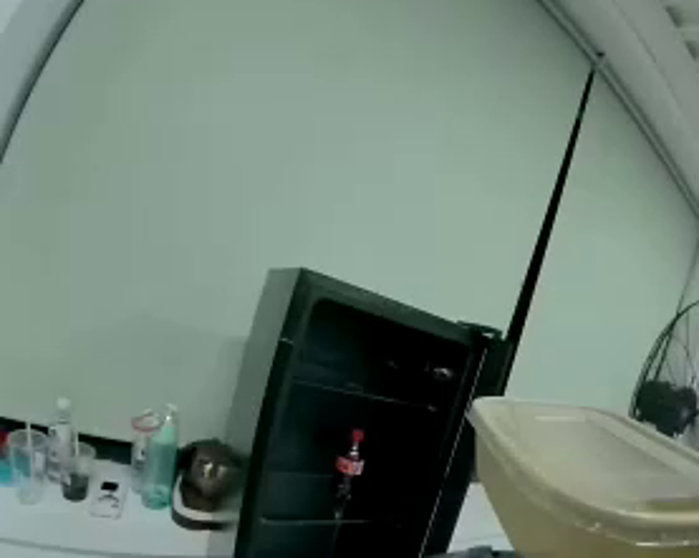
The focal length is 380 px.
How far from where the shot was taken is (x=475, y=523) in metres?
1.355

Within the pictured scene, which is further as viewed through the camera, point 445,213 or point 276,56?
point 445,213

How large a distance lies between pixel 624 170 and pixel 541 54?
837 millimetres

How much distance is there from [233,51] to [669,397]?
175.1 cm

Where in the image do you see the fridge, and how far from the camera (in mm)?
(352, 440), 813 mm

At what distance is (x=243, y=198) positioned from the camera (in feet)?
3.674

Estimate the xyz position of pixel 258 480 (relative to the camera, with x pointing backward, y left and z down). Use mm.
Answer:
(-566, 159, 307)

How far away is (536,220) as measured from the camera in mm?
1534

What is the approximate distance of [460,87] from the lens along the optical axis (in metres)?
1.369

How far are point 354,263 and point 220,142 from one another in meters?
0.516

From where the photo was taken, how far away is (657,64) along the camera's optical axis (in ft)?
5.157

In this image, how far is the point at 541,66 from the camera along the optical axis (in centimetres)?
152.9

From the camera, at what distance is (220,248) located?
1098 mm

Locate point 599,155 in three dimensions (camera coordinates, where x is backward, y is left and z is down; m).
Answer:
(-1.703, -1.230, -0.711)

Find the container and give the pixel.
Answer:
(614, 480)

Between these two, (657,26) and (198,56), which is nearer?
(198,56)

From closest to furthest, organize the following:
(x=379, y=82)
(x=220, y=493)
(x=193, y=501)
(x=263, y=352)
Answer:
(x=263, y=352) < (x=220, y=493) < (x=193, y=501) < (x=379, y=82)

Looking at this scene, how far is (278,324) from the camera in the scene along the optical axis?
0.614 metres

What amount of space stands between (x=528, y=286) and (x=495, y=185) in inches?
17.80
